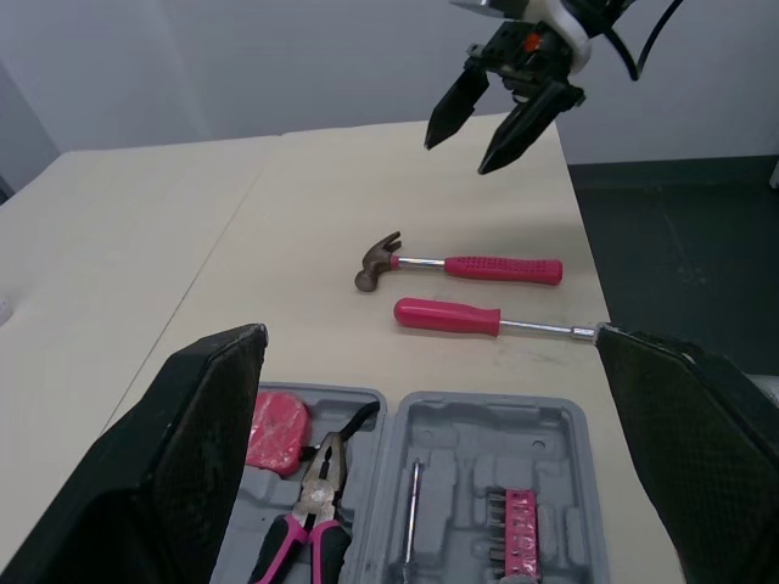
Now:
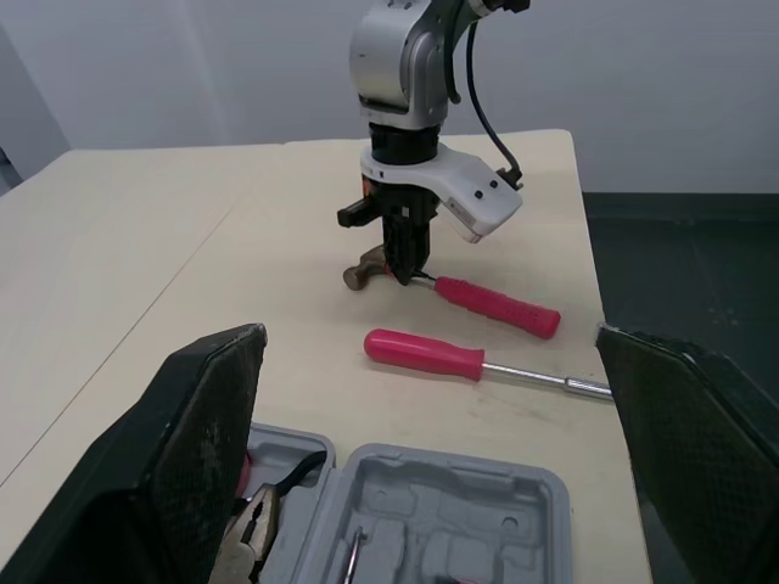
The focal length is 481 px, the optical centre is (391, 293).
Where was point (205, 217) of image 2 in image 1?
[219, 208]
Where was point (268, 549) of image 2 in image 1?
[343, 481]
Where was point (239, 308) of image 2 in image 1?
[271, 289]
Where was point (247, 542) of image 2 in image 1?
[325, 477]
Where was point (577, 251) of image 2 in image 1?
[569, 219]
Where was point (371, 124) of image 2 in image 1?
moved
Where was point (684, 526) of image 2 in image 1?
on the gripper
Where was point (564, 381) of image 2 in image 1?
[570, 330]
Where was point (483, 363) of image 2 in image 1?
[500, 320]
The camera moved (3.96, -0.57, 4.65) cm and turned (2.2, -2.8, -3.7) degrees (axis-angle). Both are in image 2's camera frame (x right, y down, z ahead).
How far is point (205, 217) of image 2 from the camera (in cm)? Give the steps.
Match in image 1: (219, 208)
Lens distortion: small
Without the rotation = (219, 208) rotated by (-2.2, 2.8, 3.7) degrees = (251, 218)
Shift in x = 251 - 205 = 46 px
Pixels from centre = 251 - 391 = -140 px
Depth = (focal length * move right - pixels from centre * move ahead) / shift = (481 * 3.96 - (-140) * 4.65) / 46 = (1904.76 - (-651)) / 46 = 2555.76 / 46 = 55.6 cm
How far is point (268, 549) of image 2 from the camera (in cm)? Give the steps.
Match in image 1: (343, 481)
Lens distortion: small
Without the rotation = (343, 481) rotated by (-2.2, 2.8, 3.7) degrees = (353, 499)
Shift in x = 353 - 268 = 85 px
Pixels from centre = 353 - 391 = -38 px
Depth = (focal length * move right - pixels from centre * move ahead) / shift = (481 * 3.96 - (-38) * 4.65) / 85 = (1904.76 - (-176.7)) / 85 = 2081.46 / 85 = 24.5 cm
